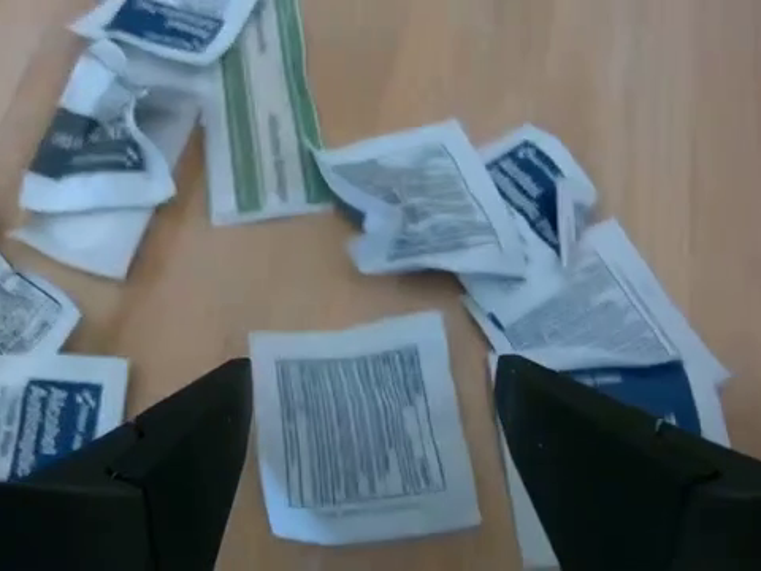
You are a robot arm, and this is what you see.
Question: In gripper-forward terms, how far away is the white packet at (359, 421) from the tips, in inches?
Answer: 0.4 in

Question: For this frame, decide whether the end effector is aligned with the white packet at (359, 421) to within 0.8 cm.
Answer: No

